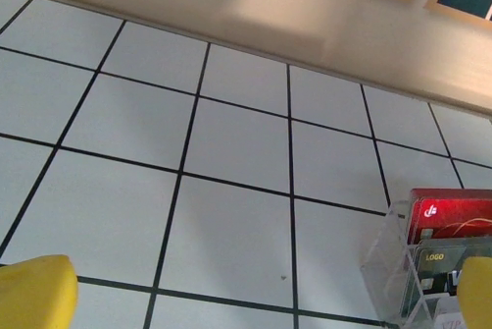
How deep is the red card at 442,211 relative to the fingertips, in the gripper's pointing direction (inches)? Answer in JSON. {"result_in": 6.4}
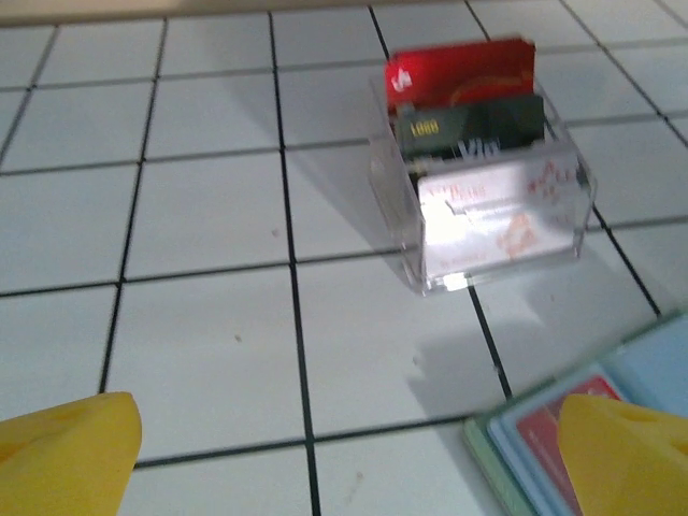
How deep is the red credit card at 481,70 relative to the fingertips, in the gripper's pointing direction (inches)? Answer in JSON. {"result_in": 7.9}
